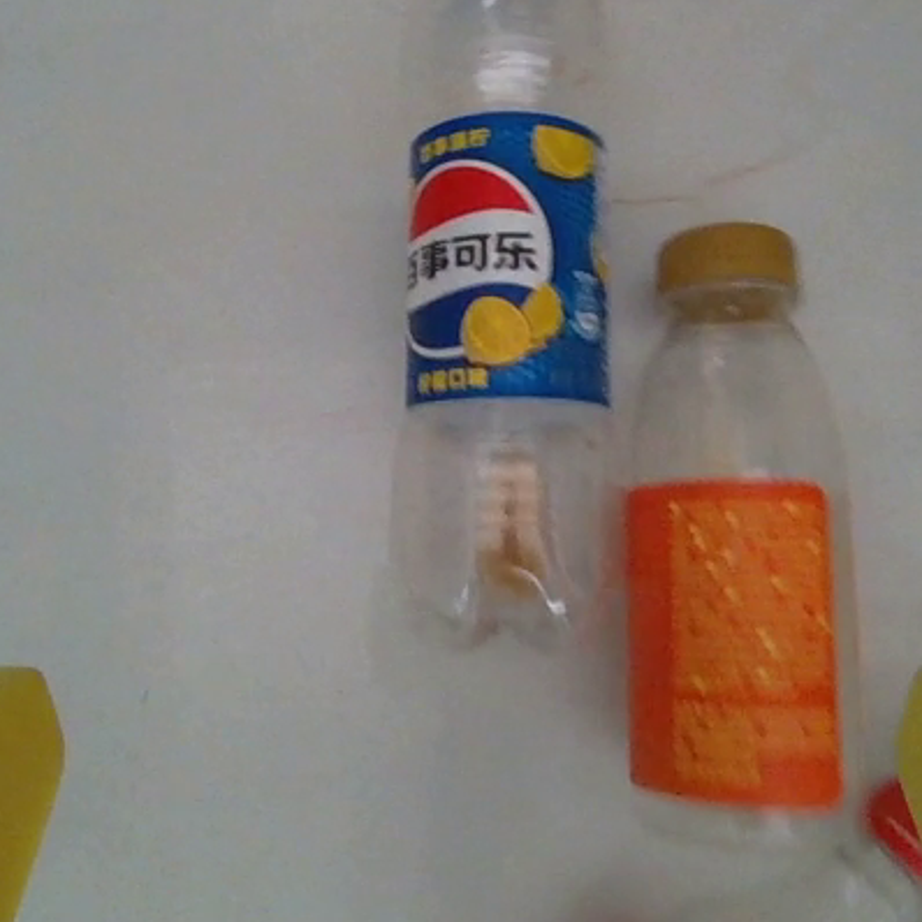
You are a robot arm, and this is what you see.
A pointer held at the orange-capped bottle seen at <744, 659> should indicate the blue-labelled bottle seen at <501, 501>. Which way in the image does it aim horizontally, left or right?
Left
If the orange-capped bottle seen at <744, 659> and the blue-labelled bottle seen at <501, 501> traded places, would the orange-capped bottle seen at <744, 659> then be on the right or left of the blue-labelled bottle seen at <501, 501> in the photo?
Left
Zoomed in at the bottom of this image and scrolling up, which of the blue-labelled bottle seen at <501, 501> or the orange-capped bottle seen at <744, 659> comes into view first?
The orange-capped bottle
